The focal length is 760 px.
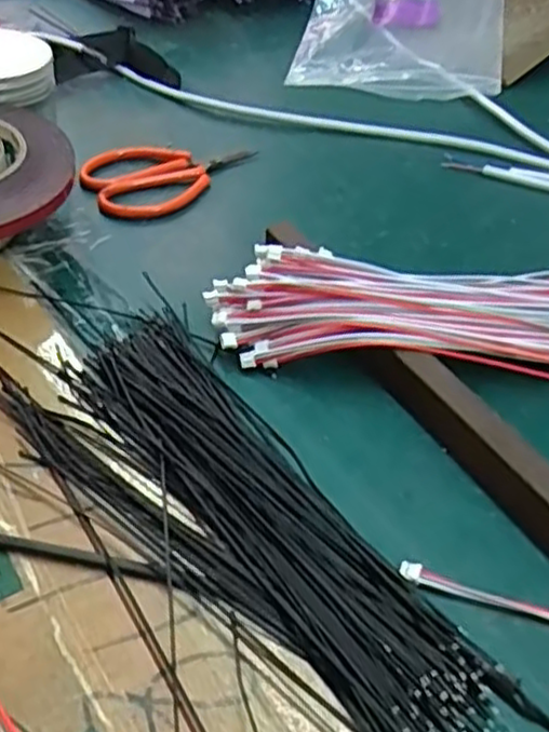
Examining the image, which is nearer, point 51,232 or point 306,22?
point 51,232

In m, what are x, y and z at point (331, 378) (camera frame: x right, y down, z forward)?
(0.026, 0.005, 0.355)

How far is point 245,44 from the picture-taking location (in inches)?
26.48

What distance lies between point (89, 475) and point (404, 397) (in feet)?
0.460

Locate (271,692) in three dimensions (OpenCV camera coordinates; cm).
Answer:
(-0.1, 10.3, 25.0)

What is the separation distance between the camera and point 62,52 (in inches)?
22.82

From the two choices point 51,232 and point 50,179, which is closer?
point 50,179

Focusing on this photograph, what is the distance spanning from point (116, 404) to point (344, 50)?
0.445 m

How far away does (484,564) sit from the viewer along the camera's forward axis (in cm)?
29.4

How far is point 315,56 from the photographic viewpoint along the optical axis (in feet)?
2.070

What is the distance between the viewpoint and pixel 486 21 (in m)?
0.657

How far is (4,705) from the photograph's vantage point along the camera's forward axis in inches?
9.50

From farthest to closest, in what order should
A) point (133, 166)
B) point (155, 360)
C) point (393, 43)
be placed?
point (393, 43)
point (133, 166)
point (155, 360)

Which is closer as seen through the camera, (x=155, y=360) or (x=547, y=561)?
(x=547, y=561)

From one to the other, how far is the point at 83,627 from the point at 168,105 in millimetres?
427

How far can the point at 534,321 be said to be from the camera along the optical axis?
0.378 metres

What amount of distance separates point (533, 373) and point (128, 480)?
192mm

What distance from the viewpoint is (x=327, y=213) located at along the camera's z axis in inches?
18.72

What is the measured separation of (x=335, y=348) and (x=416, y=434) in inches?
2.09

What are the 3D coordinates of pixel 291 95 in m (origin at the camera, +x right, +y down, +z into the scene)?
(0.014, -0.222, 0.608)

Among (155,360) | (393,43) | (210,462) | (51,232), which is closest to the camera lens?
(210,462)

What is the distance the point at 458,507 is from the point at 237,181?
0.881 feet

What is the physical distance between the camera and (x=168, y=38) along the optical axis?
67.6 cm
